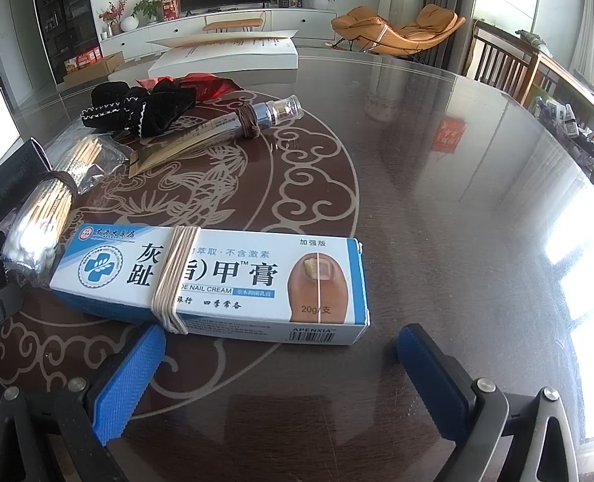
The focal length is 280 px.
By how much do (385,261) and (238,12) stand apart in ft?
8.738

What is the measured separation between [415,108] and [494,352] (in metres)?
0.245

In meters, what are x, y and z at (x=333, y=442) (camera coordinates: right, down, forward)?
(0.015, 0.075, 0.083)

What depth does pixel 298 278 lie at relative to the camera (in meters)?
0.099

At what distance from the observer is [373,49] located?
1443 millimetres

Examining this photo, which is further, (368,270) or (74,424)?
(368,270)

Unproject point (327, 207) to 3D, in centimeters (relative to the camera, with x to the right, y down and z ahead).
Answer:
(1.7, -1.9, 15.3)

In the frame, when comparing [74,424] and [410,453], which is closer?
[74,424]

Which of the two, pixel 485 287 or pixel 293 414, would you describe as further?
pixel 485 287

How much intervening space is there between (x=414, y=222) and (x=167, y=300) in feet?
0.436

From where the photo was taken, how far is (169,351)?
0.100m

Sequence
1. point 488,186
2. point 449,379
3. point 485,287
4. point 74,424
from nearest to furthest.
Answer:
point 74,424, point 449,379, point 485,287, point 488,186

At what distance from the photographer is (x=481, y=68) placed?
1.380m

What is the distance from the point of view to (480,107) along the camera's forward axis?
29.5 cm

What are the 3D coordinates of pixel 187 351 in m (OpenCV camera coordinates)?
(-0.045, 0.046, 0.101)

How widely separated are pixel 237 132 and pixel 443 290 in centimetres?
16.6

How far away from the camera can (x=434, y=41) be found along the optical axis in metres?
1.332

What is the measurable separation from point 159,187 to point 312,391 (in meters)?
0.146

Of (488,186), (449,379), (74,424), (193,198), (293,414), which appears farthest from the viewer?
(488,186)

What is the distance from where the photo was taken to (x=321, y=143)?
0.630 feet

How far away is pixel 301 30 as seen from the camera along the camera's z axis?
1.954 meters

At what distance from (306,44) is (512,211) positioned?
259.6 cm

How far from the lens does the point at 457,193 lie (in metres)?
0.170
